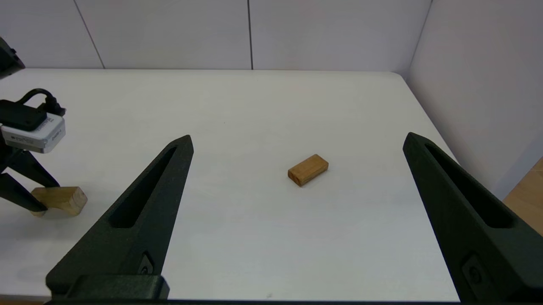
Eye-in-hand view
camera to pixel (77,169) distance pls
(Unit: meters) 0.461 meters
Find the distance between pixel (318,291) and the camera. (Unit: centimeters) 30.7 centimeters
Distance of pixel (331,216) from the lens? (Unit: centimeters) 38.4 centimeters
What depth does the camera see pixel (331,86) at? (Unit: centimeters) 67.6 centimeters
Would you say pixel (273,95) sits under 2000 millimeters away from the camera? Yes
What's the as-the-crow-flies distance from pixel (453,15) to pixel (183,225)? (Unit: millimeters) 628 millimeters
